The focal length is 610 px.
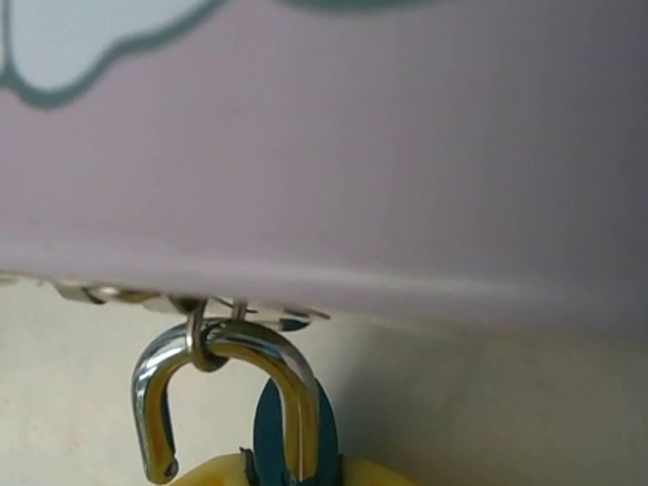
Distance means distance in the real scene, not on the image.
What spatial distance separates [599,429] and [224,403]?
0.212 feet

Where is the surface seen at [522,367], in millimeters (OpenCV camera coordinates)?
(29, 18, 88)

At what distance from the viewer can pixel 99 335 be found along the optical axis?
0.132m

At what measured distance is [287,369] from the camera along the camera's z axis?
0.077m

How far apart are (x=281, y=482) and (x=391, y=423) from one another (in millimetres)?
24

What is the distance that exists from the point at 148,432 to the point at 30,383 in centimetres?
7.5

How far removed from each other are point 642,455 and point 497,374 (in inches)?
0.82

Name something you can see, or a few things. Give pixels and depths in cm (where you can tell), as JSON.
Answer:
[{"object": "shackle", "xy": [226, 352], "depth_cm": 7.6}, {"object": "small metal hasp", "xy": [110, 289]}, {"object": "padlock", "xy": [293, 457], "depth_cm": 7.7}]

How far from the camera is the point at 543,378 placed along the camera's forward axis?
0.086 m

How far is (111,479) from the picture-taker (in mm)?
125

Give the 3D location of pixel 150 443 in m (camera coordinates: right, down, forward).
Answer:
(-0.025, 0.029, 0.086)

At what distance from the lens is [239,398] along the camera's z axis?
0.111 m

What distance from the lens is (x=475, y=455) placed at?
0.293 feet

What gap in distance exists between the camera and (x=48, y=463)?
5.34 inches

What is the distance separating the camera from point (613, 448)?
0.265ft
